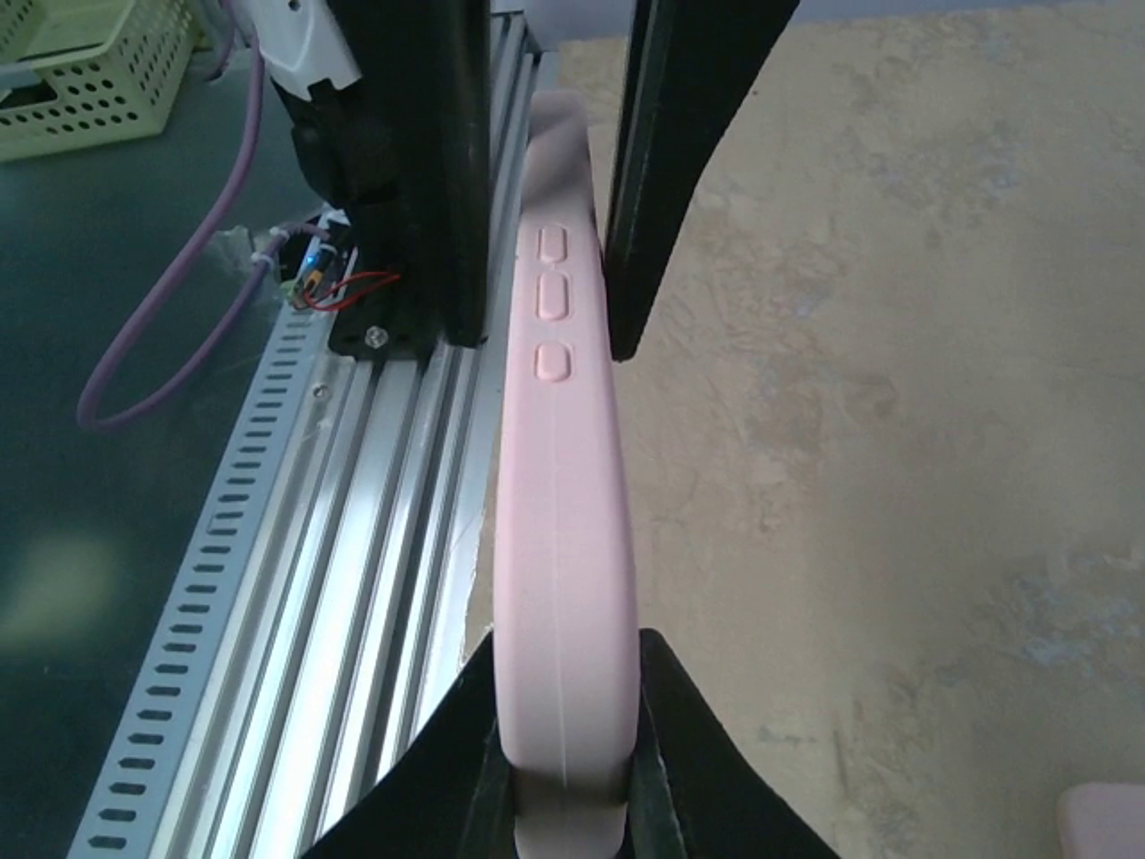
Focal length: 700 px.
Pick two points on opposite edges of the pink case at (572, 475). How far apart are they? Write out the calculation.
Actual span ≈ 1.1 cm
Endpoints: (500, 475), (623, 475)
Span in the image = 623 − 500 = 123 px
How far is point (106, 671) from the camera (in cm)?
36.5
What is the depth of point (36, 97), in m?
0.574
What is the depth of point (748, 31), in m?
0.084
